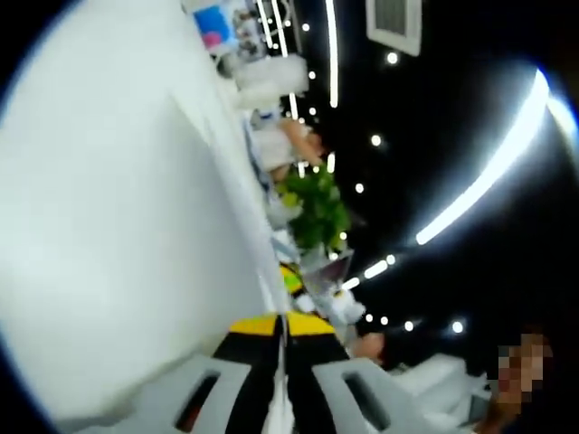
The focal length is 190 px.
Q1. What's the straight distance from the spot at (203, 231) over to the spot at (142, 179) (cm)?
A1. 6.7

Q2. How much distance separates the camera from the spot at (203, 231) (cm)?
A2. 13.2

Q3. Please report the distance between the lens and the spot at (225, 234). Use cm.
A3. 18.1

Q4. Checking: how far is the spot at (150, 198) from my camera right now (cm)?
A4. 7.7

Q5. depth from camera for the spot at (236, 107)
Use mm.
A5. 454

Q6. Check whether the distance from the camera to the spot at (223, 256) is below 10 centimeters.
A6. no

